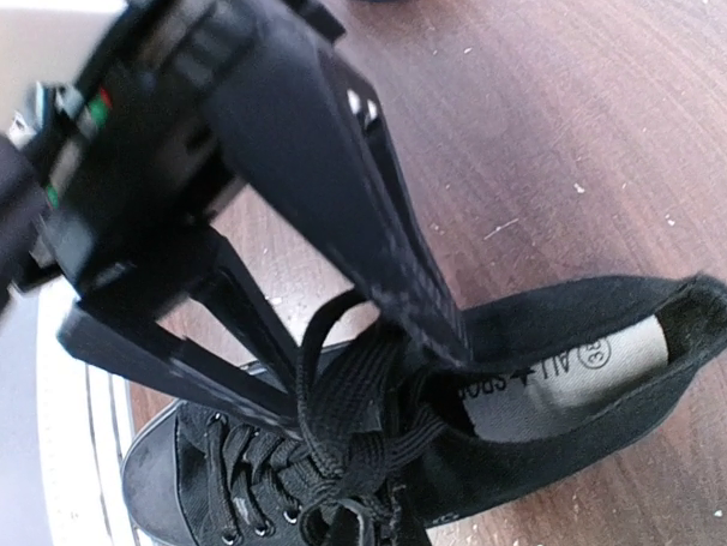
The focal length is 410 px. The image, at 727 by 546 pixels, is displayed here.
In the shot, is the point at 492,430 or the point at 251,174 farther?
the point at 492,430

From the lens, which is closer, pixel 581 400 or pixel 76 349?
pixel 76 349

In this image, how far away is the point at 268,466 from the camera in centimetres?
13.0

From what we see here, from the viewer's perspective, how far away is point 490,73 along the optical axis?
0.215 m

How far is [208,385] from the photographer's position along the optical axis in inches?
3.64

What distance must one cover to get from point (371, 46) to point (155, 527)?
12.31 inches

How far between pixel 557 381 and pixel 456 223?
8.8 cm

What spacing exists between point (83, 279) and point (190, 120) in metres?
0.047

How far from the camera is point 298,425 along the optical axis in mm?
105

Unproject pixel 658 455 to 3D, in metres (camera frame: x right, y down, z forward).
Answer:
(0.117, 0.072, 0.121)

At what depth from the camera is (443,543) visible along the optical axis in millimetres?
140

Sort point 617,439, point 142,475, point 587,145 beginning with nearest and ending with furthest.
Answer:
point 617,439 < point 142,475 < point 587,145

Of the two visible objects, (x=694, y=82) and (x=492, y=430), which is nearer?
(x=492, y=430)

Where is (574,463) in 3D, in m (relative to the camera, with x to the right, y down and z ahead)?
(0.061, 0.056, 0.099)

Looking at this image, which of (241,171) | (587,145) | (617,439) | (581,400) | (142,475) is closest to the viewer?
(241,171)

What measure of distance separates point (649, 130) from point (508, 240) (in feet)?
0.339

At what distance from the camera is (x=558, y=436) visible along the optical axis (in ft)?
0.329

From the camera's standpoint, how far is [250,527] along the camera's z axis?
4.86 inches

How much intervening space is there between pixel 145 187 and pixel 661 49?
0.280 meters

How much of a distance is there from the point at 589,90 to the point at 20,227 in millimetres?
254

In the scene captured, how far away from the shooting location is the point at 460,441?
10.6 cm

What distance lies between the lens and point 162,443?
15.2cm

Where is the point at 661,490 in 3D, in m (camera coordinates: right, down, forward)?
(0.118, 0.086, 0.115)
